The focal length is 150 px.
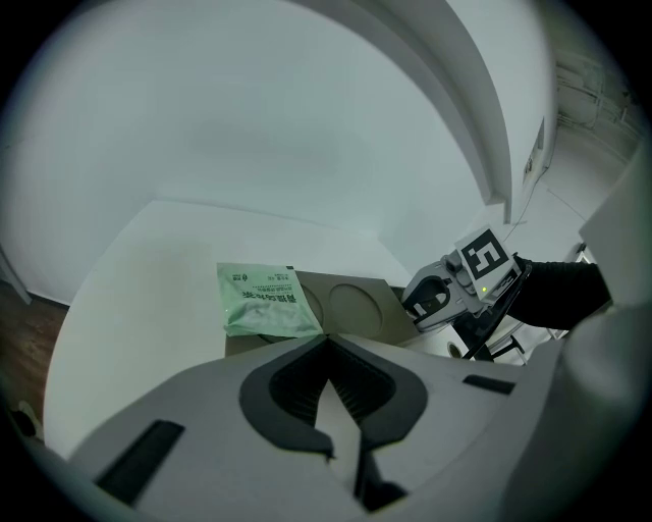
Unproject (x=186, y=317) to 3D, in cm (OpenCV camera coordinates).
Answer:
(-17.6, 7.2, 14.9)

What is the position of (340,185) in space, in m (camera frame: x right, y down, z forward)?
(0.046, -0.236, 0.449)

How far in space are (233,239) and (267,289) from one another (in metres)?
0.203

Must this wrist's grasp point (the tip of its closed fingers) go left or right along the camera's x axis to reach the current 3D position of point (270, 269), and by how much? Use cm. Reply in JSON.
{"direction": "left", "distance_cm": 7.3}

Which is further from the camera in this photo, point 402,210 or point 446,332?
point 402,210

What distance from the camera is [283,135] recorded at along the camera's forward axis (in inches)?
12.14

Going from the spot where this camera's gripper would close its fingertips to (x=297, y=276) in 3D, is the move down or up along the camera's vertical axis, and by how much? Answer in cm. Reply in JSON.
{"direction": "up", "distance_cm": 3.3}

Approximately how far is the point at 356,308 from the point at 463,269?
16.8 cm

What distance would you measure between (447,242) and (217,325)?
1.272m

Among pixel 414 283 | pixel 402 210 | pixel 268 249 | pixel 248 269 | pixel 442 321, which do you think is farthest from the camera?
pixel 402 210

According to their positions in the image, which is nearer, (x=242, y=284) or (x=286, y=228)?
(x=242, y=284)

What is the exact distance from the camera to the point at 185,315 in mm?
150

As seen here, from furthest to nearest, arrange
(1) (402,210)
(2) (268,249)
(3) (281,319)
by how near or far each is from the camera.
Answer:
(1) (402,210) → (2) (268,249) → (3) (281,319)

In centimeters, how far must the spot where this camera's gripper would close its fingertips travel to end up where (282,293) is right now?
7.7

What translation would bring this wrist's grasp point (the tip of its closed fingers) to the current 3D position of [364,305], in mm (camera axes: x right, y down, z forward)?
(45, 8, 93)

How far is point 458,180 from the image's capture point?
0.595m

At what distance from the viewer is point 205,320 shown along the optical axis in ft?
0.524

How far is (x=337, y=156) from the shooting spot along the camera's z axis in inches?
15.26

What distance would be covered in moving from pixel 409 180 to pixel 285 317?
2.082 feet

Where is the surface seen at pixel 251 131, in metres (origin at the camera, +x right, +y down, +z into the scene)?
(-0.175, -0.305, 0.276)

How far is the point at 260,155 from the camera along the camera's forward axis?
0.322m

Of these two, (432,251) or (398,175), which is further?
(432,251)

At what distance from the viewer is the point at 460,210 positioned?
2.498 feet

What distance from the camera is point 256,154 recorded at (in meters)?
0.317

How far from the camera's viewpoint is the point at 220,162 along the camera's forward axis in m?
0.295

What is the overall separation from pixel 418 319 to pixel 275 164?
465 millimetres

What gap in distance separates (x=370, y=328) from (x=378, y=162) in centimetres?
49.0
